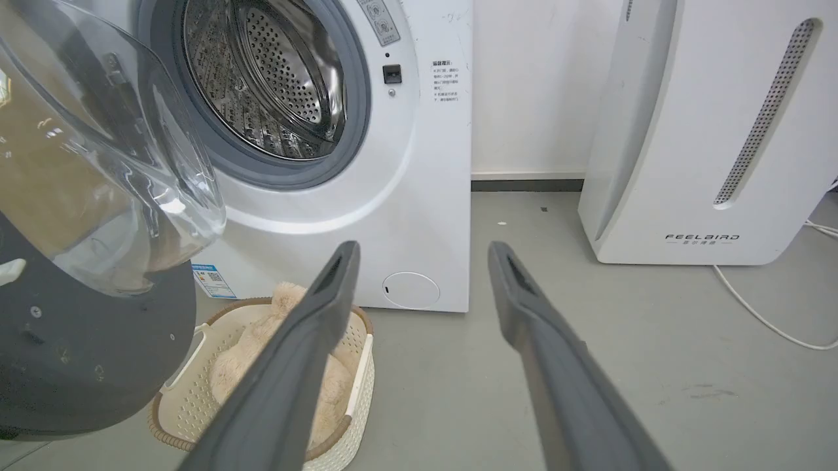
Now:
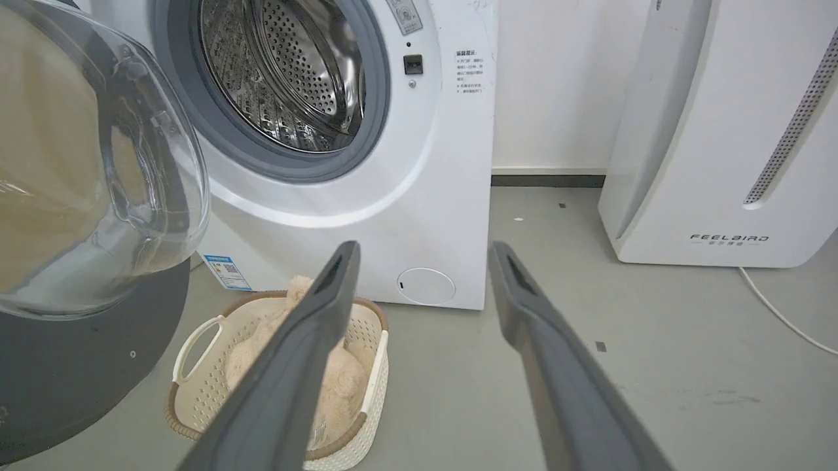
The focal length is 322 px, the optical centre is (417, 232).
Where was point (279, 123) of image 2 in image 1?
[263, 131]
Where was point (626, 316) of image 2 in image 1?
[606, 315]
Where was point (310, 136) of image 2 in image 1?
[295, 144]
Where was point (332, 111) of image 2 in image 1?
[317, 119]
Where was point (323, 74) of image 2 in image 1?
[307, 83]
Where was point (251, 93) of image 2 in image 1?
[235, 102]
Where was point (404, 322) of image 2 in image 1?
[389, 326]
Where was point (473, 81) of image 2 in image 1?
[450, 90]
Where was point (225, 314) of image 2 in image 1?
[209, 322]
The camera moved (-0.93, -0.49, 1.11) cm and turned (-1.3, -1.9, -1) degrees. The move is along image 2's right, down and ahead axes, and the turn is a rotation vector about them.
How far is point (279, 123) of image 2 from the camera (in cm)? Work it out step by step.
Match in image 1: (263, 131)
Lens distortion: small
Without the rotation = (263, 131) rotated by (1.3, 1.9, 1) degrees = (277, 122)
Parallax in x = 277 − 279 = -2 px, too small to triangulate
Depth by eye ≈ 69.9 cm
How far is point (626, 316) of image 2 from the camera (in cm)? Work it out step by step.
Match in image 1: (606, 315)
Lens distortion: small
Without the rotation = (606, 315) rotated by (1.3, 1.9, 1) degrees = (618, 312)
Parallax in x = 618 − 626 = -8 px, too small to triangulate
Depth by eye ≈ 63.2 cm
